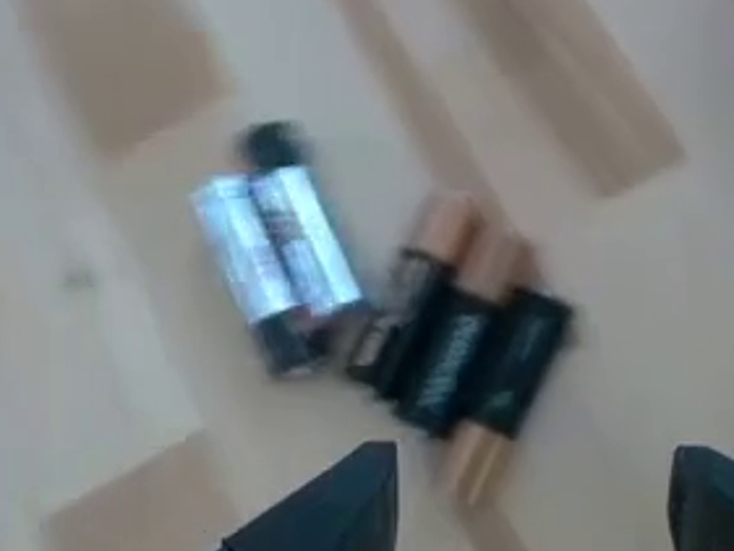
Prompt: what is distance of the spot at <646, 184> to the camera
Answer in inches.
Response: 7.6 inches

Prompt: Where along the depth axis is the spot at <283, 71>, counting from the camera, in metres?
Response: 0.220 metres

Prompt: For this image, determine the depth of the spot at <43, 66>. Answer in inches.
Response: 9.3 inches

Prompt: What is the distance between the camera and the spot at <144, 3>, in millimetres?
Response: 234 millimetres

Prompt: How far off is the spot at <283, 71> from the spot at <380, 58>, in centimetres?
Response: 2.5 centimetres

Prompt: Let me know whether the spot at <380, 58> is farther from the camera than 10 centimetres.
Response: yes

